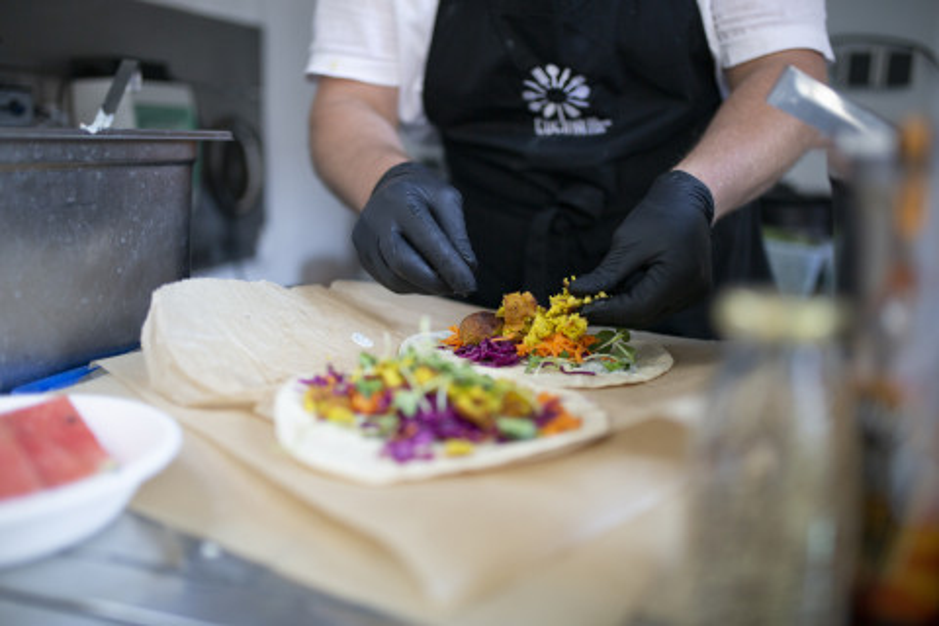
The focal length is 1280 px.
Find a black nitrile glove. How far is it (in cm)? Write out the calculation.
Pixel: (654, 257)
Edges: (609, 323), (703, 184)
Span in the image = sqrt((703 - 609)^2 + (323 - 184)^2) = 168 px
Real span ≈ 15.0 cm
Distance from the camera = focal length * real span / span in the image = 1280 * 15.0 / 168 = 114.3 cm
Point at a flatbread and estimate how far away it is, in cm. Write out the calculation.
Pixel: (388, 472)
Edges: (278, 441), (607, 429)
Span in the image = sqrt((607 - 278)^2 + (441 - 429)^2) = 329 px
Real span ≈ 23.3 cm
Distance from the camera = focal length * real span / span in the image = 1280 * 23.3 / 329 = 90.7 cm
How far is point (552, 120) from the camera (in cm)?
134.0
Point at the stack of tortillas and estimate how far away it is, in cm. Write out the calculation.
Pixel: (245, 339)
Edges: (141, 347), (386, 329)
Span in the image = sqrt((386 - 141)^2 + (347 - 329)^2) = 246 px
Real span ≈ 21.5 cm
Distance from the camera = focal length * real span / span in the image = 1280 * 21.5 / 246 = 111.9 cm
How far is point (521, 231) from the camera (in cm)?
139.1
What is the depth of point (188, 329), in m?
1.092
